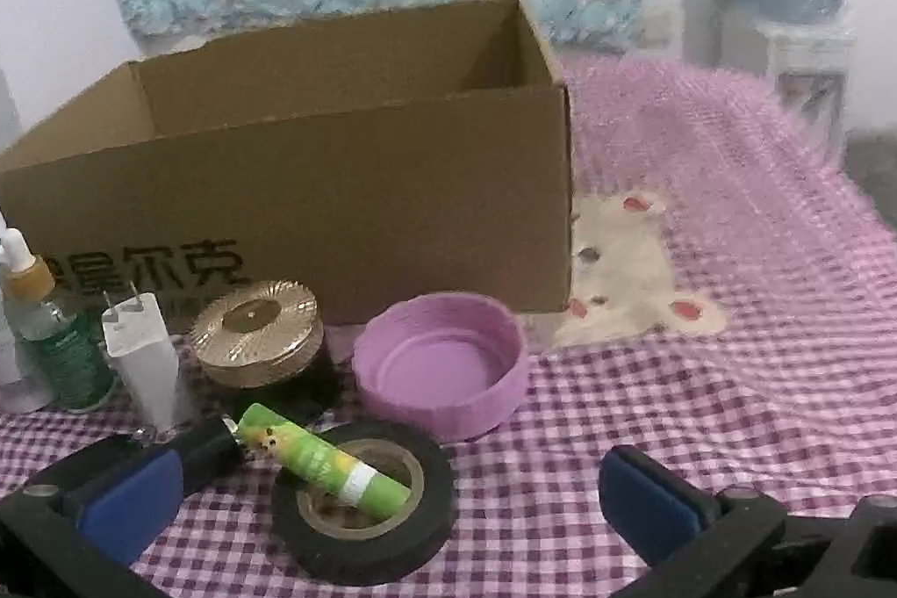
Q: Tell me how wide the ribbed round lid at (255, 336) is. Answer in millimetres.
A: 57
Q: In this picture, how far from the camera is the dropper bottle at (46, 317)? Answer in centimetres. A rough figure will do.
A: 30
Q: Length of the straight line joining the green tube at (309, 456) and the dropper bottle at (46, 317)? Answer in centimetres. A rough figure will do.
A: 16
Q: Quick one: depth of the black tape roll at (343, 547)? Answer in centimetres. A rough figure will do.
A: 23
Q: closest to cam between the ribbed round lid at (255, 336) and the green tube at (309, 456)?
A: green tube
